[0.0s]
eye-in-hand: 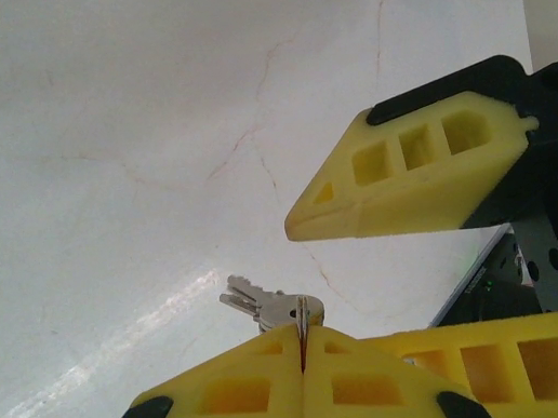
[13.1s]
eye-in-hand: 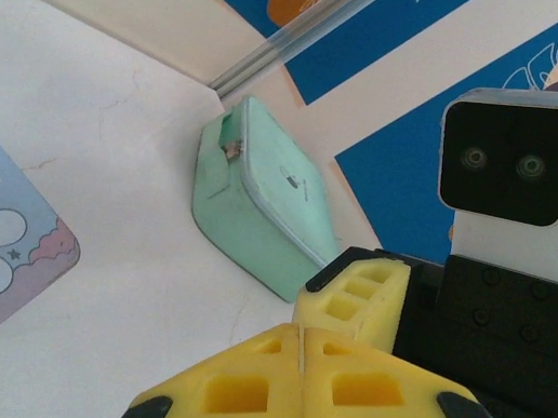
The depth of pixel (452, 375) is 153 millimeters.
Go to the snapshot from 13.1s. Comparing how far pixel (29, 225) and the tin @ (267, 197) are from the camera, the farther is the tin @ (267, 197).
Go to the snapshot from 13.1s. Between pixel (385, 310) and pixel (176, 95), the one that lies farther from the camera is pixel (176, 95).
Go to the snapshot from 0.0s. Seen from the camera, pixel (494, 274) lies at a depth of 443 millimeters.
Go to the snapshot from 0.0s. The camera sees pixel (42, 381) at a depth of 181 millimeters.
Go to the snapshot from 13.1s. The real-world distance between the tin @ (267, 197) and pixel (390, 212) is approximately 308 millimeters.
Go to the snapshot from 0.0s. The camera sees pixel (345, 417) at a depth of 59 millimeters.
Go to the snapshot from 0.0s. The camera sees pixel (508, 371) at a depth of 82 millimeters.
